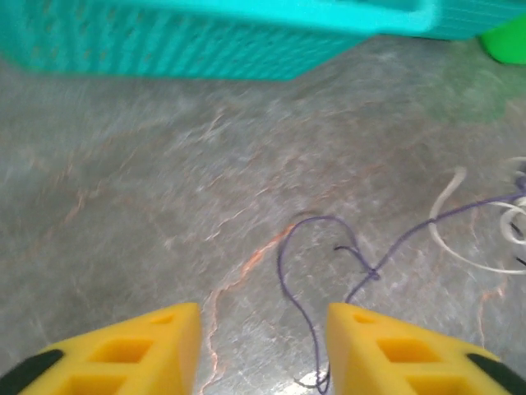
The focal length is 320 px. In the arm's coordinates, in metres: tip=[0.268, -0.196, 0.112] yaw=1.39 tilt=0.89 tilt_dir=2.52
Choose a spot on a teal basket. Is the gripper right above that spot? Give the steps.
Teal basket: pixel (210, 39)
Going straight down, the gripper lands at: (182, 314)
Offset right in the image ~ -0.009 m (measured in the arm's xy plane; from this camera angle, the point appears right of the landing spot)
Offset up in the image ~ 0.135 m
Image right, in the arm's axes = (cos(yaw), sin(yaw)) = (cos(1.39), sin(1.39)) = (0.180, 0.984)
Image up, in the arm's axes = (-sin(yaw), cos(yaw)) = (-0.984, 0.180)
Move = offset right * image right + offset up * image up = -0.009 * (0.180, 0.984) + 0.135 * (-0.984, 0.180) = (-0.134, 0.015) m
New position = tip + move = (0.268, -0.196) + (-0.134, 0.015) = (0.134, -0.181) m
Distance to move = sqrt((-0.134)**2 + 0.015**2) = 0.135 m
Lined up (within 0.02 m)? 0.135 >= 0.02, so no
